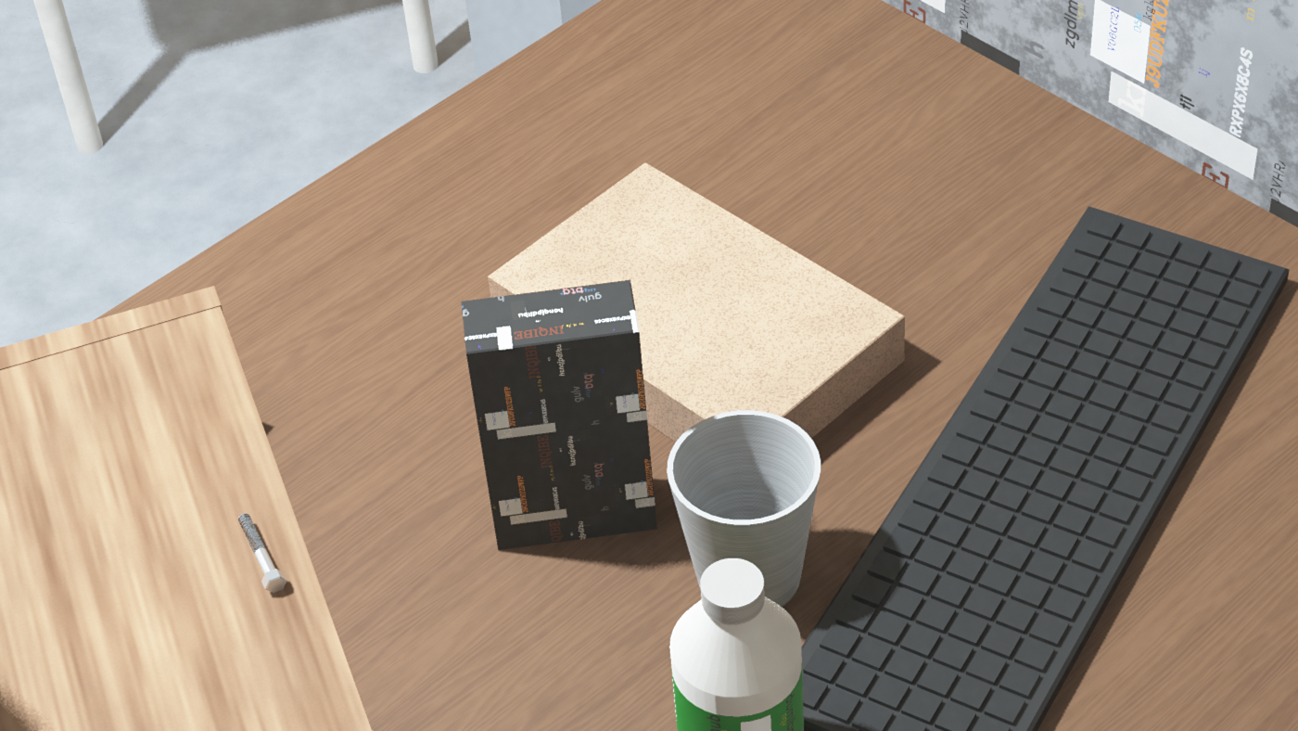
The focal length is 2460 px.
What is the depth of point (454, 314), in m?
1.522
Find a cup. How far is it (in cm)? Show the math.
Pixel: (746, 486)
Edges: (671, 490), (811, 516)
Size in the image = √((811 - 671)² + (516 - 490)²) = 142 px
Physical size ≈ 7.8 cm
Distance from the camera = focal length × physical size / size in the image = 2460 × 7.8 / 142 = 135.1 cm
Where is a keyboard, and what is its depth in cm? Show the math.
Pixel: (1038, 487)
Edges: (937, 439), (1137, 550)
Size in the image = √((1137 - 937)² + (550 - 439)²) = 229 px
Physical size ≈ 13.3 cm
Distance from the camera = focal length × physical size / size in the image = 2460 × 13.3 / 229 = 142.9 cm
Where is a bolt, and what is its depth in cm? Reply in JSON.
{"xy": [271, 573], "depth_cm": 94.9}
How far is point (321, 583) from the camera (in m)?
1.377
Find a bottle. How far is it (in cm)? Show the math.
Pixel: (736, 657)
Edges: (670, 644), (800, 644)
Size in the image = 800 - 670 = 130 px
Physical size ≈ 6.3 cm
Distance from the camera = focal length × physical size / size in the image = 2460 × 6.3 / 130 = 119.2 cm
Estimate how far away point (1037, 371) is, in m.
1.434
